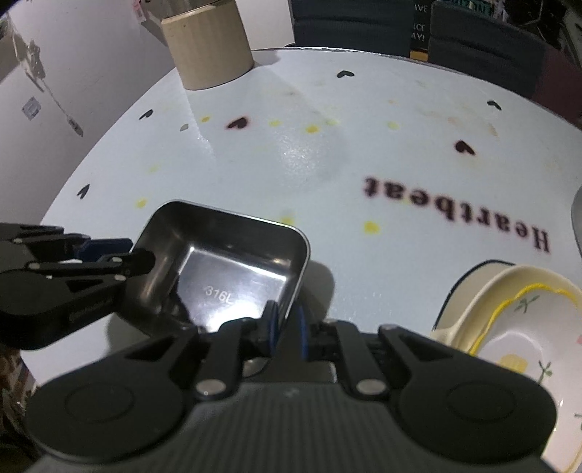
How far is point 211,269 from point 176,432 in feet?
0.571

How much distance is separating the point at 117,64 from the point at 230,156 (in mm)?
914

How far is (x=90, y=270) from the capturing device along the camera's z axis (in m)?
0.133

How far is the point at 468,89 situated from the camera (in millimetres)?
336

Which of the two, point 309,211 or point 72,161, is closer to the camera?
point 309,211

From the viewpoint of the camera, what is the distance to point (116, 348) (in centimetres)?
20.6

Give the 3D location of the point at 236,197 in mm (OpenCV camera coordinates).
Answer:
(-57, -53, 270)

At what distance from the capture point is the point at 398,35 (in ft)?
1.949

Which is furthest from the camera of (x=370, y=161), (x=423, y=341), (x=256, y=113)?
(x=256, y=113)

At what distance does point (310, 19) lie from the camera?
2.146 feet

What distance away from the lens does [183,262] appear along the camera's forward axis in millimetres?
212

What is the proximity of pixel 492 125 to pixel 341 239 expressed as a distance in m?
0.307

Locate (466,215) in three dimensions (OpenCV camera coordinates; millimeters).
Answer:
(169, -33, 225)

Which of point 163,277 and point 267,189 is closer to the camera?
point 163,277

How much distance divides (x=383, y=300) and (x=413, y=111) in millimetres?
266

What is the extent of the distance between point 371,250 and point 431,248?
0.181 feet

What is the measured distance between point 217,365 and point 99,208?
355 millimetres

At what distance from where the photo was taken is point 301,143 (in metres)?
0.297

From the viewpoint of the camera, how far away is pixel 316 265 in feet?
0.731

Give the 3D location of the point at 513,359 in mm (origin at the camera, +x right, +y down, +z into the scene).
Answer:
(158, 79, 135)

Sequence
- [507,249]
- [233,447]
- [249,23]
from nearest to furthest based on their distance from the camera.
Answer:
[233,447] < [507,249] < [249,23]

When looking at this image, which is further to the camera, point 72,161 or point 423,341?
point 72,161

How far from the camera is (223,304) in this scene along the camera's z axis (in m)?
0.196
